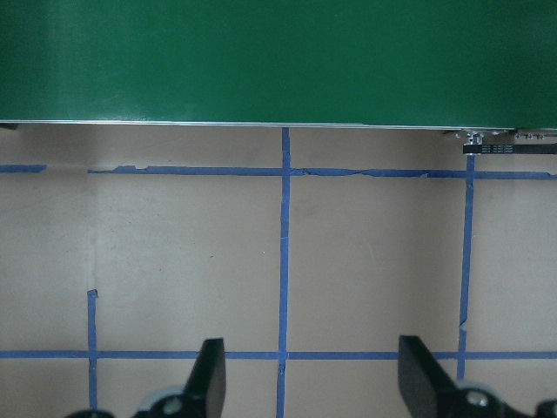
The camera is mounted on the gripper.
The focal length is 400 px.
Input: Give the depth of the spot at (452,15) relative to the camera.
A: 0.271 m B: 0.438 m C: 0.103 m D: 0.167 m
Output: B
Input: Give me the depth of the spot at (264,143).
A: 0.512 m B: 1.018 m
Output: A
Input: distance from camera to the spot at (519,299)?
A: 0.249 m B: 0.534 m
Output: B
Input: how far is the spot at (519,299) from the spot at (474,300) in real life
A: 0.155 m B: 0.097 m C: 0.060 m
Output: C
